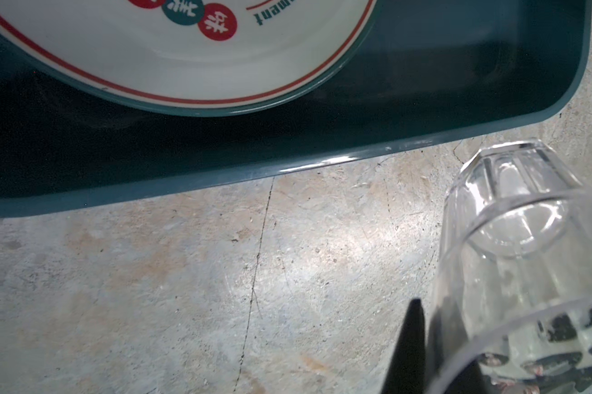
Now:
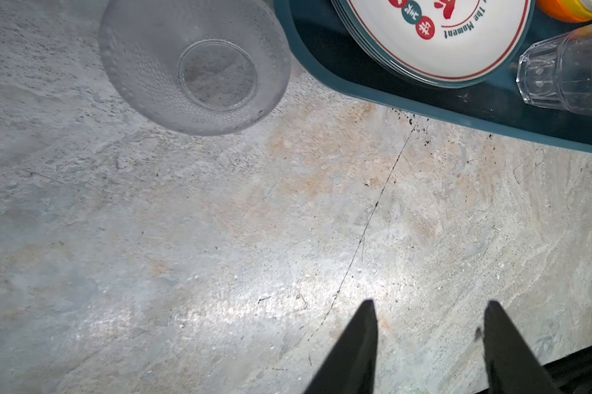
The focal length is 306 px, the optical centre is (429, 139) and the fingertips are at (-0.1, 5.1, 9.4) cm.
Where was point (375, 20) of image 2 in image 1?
[118, 45]
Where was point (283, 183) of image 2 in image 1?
[114, 278]
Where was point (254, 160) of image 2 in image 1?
[58, 267]
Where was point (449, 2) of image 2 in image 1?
out of view
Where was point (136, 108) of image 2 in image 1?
out of view
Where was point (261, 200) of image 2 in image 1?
[93, 304]
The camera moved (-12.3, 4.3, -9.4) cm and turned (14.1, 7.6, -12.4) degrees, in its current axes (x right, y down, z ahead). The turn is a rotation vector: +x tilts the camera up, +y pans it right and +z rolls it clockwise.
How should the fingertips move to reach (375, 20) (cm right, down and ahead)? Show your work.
In image 1: (118, 45)
Lens distortion: small
Without the rotation = (118, 45) rotated by (-14.1, -7.6, 12.4) degrees = (75, 42)
Parallax in x = 75 - 375 = -300 px
Pixels from centre = 75 - 429 = -354 px
Depth = (focal length · move right - pixels from centre · move ahead) / parallax = (306 · (-12.3) - (-354) · (-9.4)) / (-300) = (-3763.8 - 3327.6) / (-300) = -7091.4 / (-300) = 23.6 cm
Right of the camera ≈ -4.2 cm
Down from the camera ≈ -8.6 cm
Offset = (right, down, depth) - fingertips = (-4.2, -8.6, 23.6) - (-0.1, 5.1, 9.4) = (-4.1, -13.7, 14.2) cm
Between the fingers? no
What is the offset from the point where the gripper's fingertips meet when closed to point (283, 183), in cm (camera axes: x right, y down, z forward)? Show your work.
In image 1: (114, 278)
Lens distortion: small
Without the rotation = (114, 278) rotated by (-14.1, -7.6, 12.4) degrees = (-85, 314)
Parallax in x = -85 - 283 = -368 px
Pixels from centre = -85 - 429 = -514 px
Depth = (focal length · move right - pixels from centre · move ahead) / parallax = (306 · (-12.3) - (-514) · (-9.4)) / (-368) = (-3763.8 - 4831.6) / (-368) = -8595.4 / (-368) = 23.4 cm
Right of the camera ≈ -11.1 cm
Down from the camera ≈ 3.1 cm
Offset = (right, down, depth) - fingertips = (-11.1, 3.1, 23.4) - (-0.1, 5.1, 9.4) = (-11.0, -2.0, 14.0) cm
Between the fingers? no
